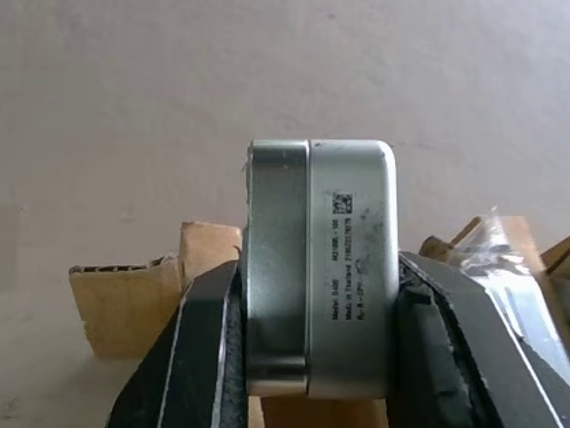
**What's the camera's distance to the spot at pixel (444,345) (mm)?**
68mm

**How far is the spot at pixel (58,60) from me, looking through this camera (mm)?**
185mm

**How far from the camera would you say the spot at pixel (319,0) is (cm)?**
25.3cm

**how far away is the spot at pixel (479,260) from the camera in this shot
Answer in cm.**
14.1cm

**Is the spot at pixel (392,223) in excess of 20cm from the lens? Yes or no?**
no

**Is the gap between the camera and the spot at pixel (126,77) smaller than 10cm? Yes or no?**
no

